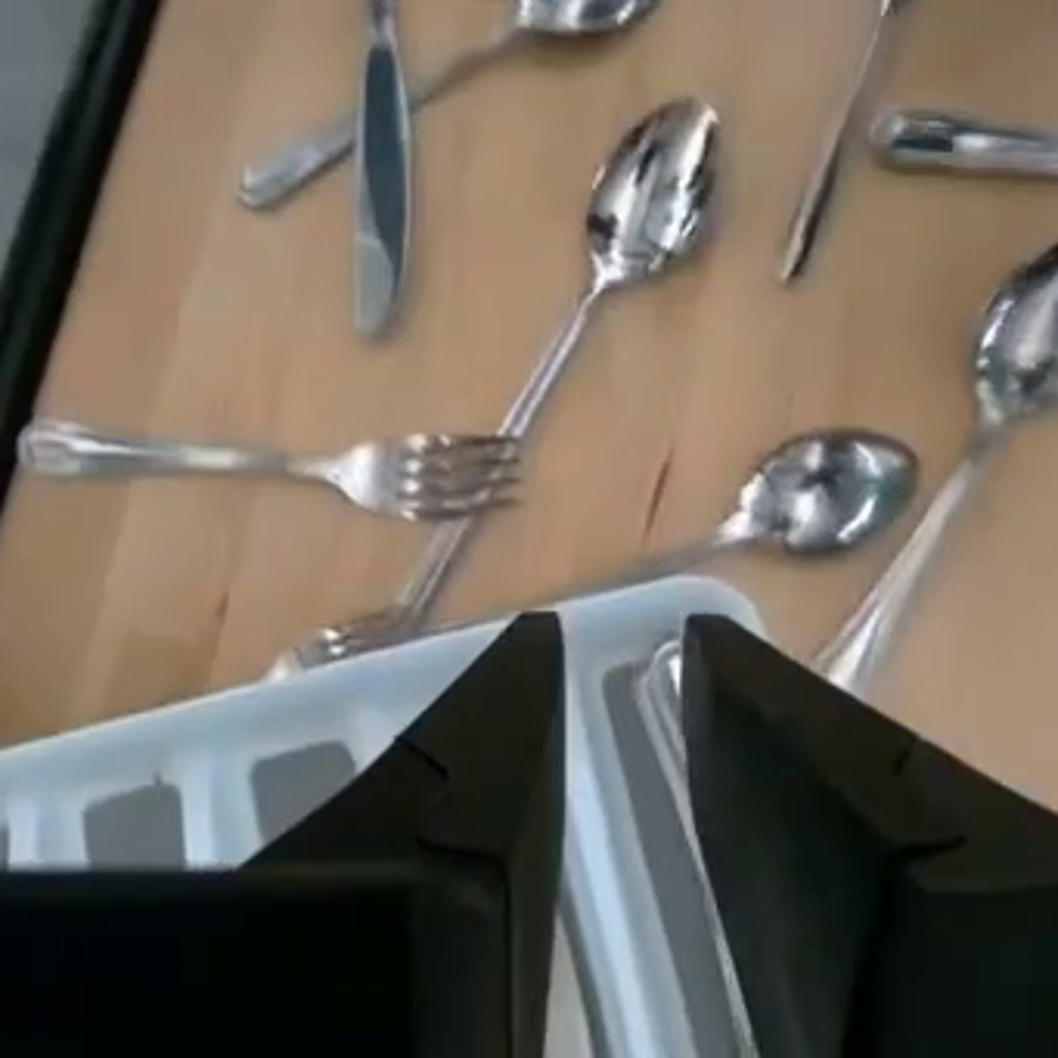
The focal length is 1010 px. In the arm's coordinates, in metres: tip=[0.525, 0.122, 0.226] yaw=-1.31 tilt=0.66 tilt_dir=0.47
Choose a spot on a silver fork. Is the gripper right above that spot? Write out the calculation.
Silver fork: pixel (423, 479)
Going straight down, the gripper lands at: (671, 751)
Gap right in the image ≈ -0.080 m
Gap up in the image ≈ 0.090 m
Image right, in the arm's axes = (cos(yaw), sin(yaw)) = (cos(-1.31), sin(-1.31)) = (0.258, -0.966)
Image up, in the arm's axes = (-sin(yaw), cos(yaw)) = (0.966, 0.258)
Move = gap right · image right + gap up · image up = -0.080 · (0.258, -0.966) + 0.090 · (0.966, 0.258) = (0.066, 0.101) m
New position = tip + move = (0.525, 0.122) + (0.066, 0.101) = (0.591, 0.223) m
Length of the move = √(0.066² + 0.101²) = 0.121 m
Lined up (within 0.02 m)? 0.121 ≥ 0.02, so no
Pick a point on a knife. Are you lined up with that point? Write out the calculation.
Knife: pixel (383, 215)
Going straight down, the gripper lands at: (671, 751)
Gap right in the image ≈ -0.096 m
Gap up in the image ≈ 0.188 m
Image right, in the arm's axes = (cos(yaw), sin(yaw)) = (cos(-1.31), sin(-1.31)) = (0.258, -0.966)
Image up, in the arm's axes = (-sin(yaw), cos(yaw)) = (0.966, 0.258)
Move = gap right · image right + gap up · image up = -0.096 · (0.258, -0.966) + 0.188 · (0.966, 0.258) = (0.157, 0.141) m
New position = tip + move = (0.525, 0.122) + (0.157, 0.141) = (0.682, 0.263) m
Length of the move = √(0.157² + 0.141²) = 0.211 m
Lined up (within 0.02 m)? 0.211 ≥ 0.02, so no
